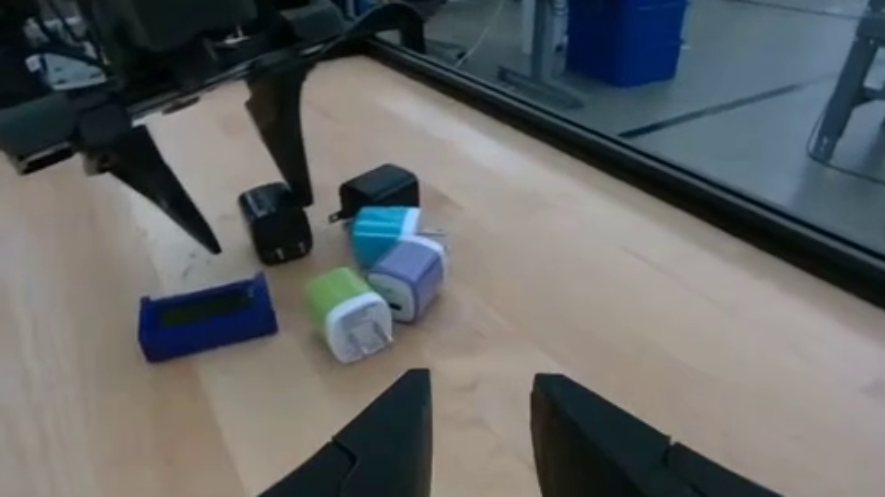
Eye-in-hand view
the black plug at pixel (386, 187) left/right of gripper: left
